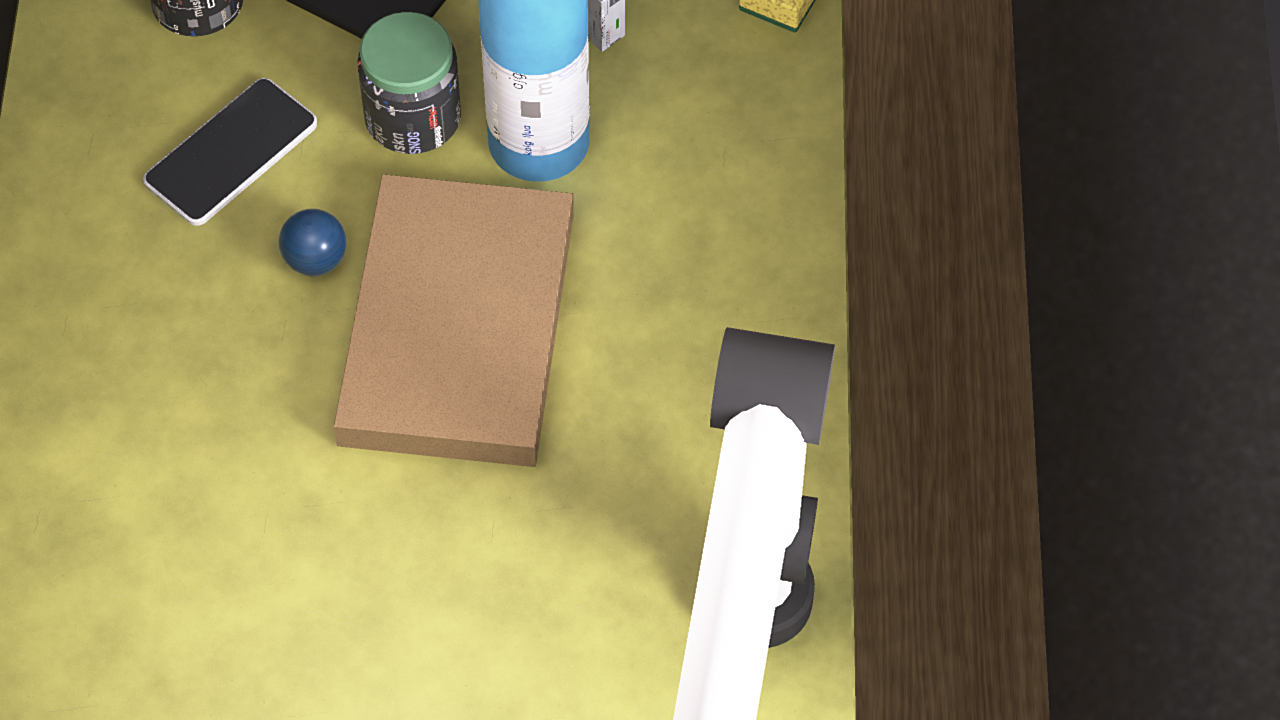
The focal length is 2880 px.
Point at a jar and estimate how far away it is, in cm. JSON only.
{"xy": [409, 83], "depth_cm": 239.7}
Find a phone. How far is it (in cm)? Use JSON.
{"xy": [230, 151], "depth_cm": 247.5}
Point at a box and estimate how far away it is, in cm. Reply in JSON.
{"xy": [455, 321], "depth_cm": 236.0}
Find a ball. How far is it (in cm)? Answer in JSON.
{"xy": [312, 242], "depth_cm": 237.7}
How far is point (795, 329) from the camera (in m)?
2.40
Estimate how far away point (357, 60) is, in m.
2.43
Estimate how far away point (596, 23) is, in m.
2.51
